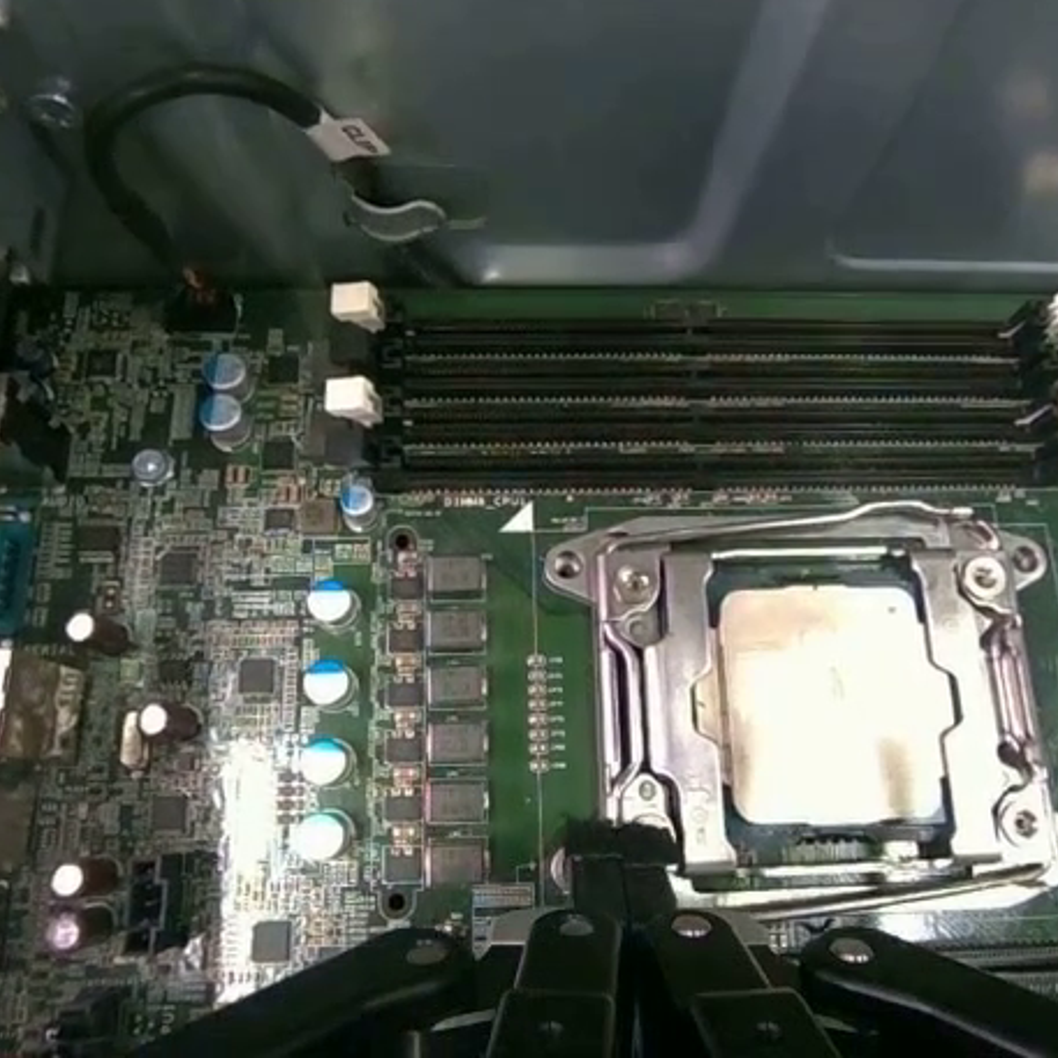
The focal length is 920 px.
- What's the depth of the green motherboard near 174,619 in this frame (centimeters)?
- Roughly 17.6 cm.
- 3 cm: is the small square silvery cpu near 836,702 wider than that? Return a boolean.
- true
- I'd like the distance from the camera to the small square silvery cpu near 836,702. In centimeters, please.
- 17.1 cm.
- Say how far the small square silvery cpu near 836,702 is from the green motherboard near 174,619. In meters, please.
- Around 0.127 m, point to point.
